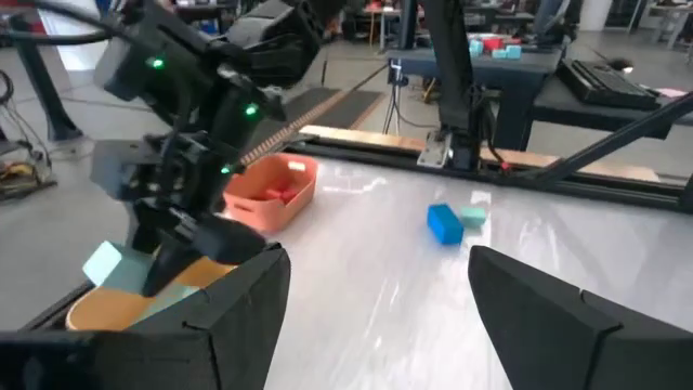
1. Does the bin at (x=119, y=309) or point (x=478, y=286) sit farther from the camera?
the bin at (x=119, y=309)
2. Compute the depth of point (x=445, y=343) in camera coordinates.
35.4 cm
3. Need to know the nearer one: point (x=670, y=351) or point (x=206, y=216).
point (x=670, y=351)
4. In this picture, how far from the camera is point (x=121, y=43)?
24.2 cm
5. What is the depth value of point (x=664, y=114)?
55.1 cm
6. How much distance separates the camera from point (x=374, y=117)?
329.3 cm
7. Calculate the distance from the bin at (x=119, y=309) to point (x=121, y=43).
26.0 cm
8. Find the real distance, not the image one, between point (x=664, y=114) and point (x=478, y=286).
66.5 cm
